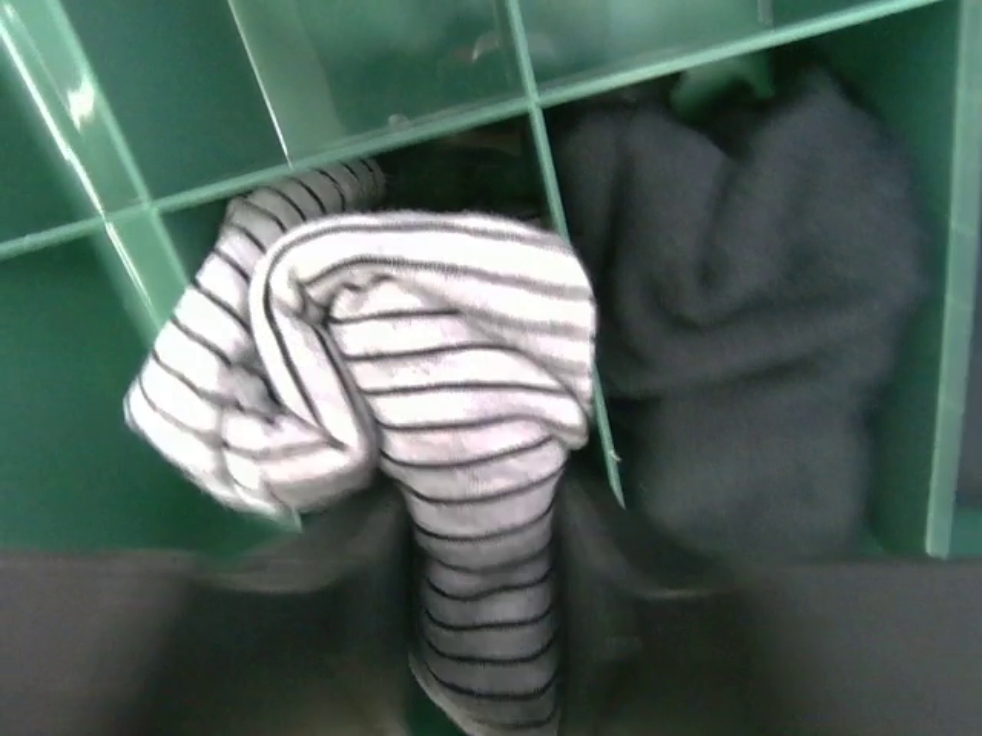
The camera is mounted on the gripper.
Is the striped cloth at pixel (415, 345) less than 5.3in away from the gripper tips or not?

yep

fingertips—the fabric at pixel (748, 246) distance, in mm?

Roughly 78mm.

